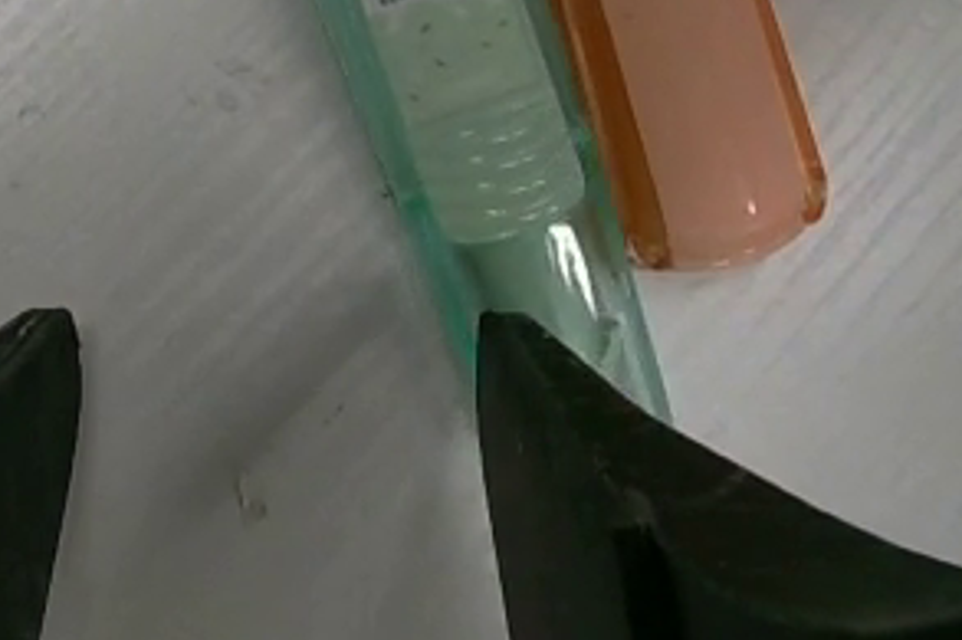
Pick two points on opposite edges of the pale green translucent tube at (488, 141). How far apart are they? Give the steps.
Real size ~ 2.5 cm
Opposite edges: (387, 173), (578, 114)
Size in the image = sqrt((578 - 387)**2 + (173 - 114)**2) = 200 px
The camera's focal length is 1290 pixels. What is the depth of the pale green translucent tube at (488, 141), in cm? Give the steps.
Distance = focal length * real size / size in the image = 1290 * 2.5 / 200 = 16.1 cm
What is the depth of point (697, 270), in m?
0.156
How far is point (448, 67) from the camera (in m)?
0.150
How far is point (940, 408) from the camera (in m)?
0.170
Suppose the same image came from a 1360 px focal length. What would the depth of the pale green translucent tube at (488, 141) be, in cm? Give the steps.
Distance = focal length * real size / size in the image = 1360 * 2.5 / 200 = 17.0 cm
